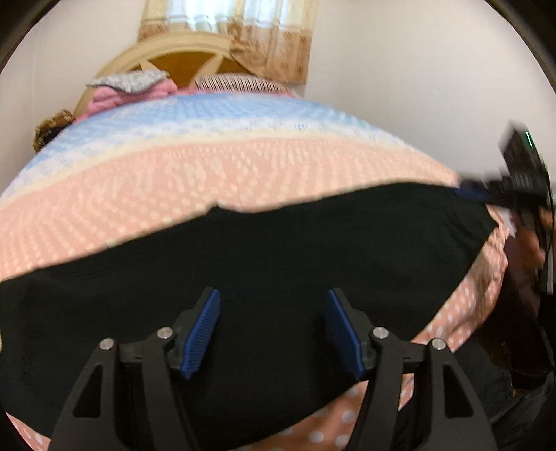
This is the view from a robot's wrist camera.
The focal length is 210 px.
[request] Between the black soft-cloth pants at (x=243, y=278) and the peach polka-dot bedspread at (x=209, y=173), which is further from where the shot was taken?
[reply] Farther: the peach polka-dot bedspread
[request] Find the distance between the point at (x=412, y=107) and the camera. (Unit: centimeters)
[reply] About 91.5 cm.
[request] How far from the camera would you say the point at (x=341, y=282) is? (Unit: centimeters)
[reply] The depth is 14.0 cm.
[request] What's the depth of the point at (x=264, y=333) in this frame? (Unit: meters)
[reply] 0.109 m from the camera.
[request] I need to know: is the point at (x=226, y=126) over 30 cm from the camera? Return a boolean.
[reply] True
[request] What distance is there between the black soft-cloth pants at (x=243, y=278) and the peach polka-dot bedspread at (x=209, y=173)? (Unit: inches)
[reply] Best guess: 6.2 in.
